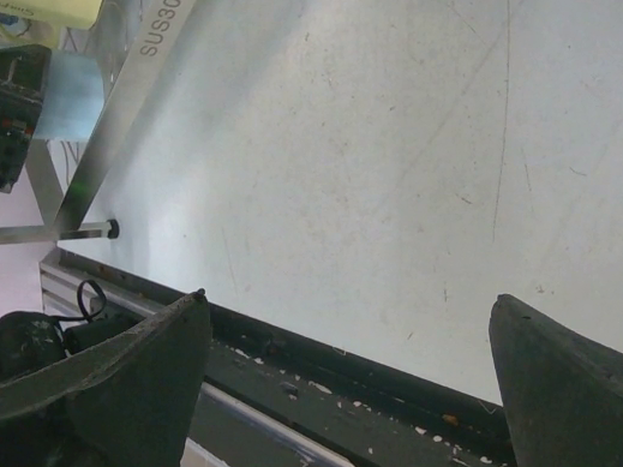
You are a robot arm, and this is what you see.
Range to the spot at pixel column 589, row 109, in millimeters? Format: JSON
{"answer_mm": 233}
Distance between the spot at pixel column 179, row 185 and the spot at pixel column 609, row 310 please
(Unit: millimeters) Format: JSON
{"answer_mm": 394}
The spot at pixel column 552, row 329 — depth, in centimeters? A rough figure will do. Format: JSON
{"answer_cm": 11}
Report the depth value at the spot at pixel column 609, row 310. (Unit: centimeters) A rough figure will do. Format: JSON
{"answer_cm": 24}
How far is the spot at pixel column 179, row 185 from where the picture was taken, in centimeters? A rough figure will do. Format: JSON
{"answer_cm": 51}
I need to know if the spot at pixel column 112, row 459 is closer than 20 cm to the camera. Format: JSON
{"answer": true}
